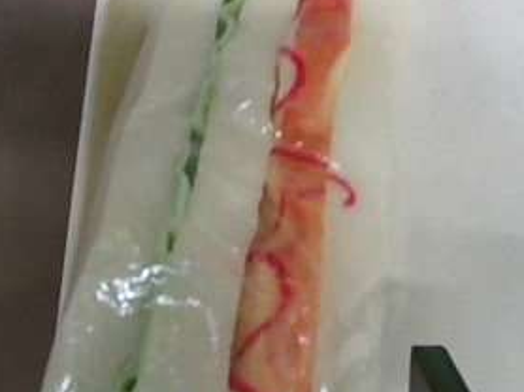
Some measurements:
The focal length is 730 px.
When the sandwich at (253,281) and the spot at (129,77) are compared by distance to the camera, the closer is the sandwich at (253,281).
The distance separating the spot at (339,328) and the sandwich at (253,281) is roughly 1.6cm.
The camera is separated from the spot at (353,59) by 15.1cm.
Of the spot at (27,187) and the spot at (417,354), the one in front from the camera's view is the spot at (417,354).
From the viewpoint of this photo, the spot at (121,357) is 11.7cm away.
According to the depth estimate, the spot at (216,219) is 12.7cm from the camera.
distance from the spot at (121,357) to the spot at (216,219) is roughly 2.7cm
